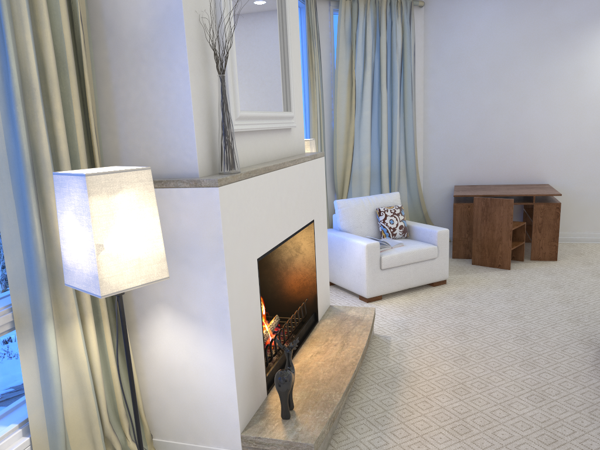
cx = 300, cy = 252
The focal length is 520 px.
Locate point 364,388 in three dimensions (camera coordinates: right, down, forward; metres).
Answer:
(0.32, 0.68, 2.60)

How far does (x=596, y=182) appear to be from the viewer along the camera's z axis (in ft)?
16.6

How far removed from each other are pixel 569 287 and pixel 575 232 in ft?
5.21

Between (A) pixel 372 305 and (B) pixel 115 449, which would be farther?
(A) pixel 372 305

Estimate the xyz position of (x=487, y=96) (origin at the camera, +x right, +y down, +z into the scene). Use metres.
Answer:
(1.87, -1.56, 5.16)

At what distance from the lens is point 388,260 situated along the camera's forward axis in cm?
379

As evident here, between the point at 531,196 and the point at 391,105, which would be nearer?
the point at 531,196

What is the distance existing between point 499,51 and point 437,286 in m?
2.56

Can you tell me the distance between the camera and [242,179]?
6.33 feet

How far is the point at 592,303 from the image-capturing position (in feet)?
11.8

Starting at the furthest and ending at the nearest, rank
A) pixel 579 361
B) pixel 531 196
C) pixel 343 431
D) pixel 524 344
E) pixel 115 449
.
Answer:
pixel 531 196, pixel 524 344, pixel 579 361, pixel 343 431, pixel 115 449

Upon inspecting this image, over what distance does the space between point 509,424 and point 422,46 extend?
411cm

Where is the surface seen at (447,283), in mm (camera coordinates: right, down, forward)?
(1190, 245, 4175)

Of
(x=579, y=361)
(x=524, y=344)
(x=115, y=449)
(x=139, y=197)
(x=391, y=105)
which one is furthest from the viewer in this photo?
(x=391, y=105)

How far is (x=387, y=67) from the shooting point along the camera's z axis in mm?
4988

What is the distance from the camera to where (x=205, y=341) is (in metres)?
1.90

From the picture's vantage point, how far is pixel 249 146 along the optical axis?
2240mm

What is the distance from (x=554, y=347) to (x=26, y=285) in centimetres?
268

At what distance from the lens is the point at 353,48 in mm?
4744

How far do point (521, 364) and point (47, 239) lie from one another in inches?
93.1

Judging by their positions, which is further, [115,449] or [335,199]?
[335,199]

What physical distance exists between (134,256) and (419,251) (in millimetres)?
2866

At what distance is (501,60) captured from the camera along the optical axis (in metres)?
5.05
